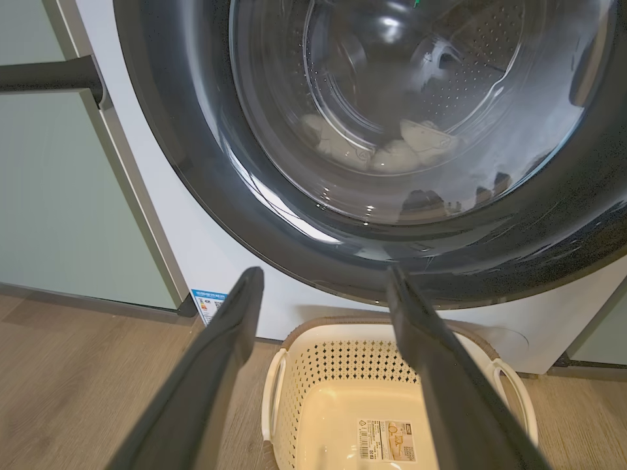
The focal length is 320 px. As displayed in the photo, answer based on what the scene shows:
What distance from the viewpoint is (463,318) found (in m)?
0.45

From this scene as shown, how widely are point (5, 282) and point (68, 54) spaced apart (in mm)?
623

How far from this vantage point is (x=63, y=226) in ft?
1.64

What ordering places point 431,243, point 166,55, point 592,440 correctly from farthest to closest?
point 592,440 > point 431,243 > point 166,55

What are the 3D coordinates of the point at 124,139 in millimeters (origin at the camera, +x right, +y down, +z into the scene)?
(-232, -117, 390)

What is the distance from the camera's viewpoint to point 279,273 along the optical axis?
46.4cm

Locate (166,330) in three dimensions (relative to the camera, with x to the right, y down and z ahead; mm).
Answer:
(-313, 204, 688)

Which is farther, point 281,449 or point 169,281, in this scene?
point 169,281

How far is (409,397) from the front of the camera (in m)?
0.52

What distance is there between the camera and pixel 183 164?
0.34 meters

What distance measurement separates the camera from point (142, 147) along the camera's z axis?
0.39m

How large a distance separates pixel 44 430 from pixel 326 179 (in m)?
0.65

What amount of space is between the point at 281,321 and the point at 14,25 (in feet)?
1.64

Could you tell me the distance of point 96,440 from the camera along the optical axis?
52.3 centimetres

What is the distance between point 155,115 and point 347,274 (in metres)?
0.27

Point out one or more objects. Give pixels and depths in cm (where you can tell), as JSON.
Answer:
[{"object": "clothes", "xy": [392, 154]}, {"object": "perforated drum", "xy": [477, 58]}, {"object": "washing machine door", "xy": [182, 164], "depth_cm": 34.1}]

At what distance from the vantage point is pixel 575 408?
1.598 feet

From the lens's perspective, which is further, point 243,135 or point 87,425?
point 87,425
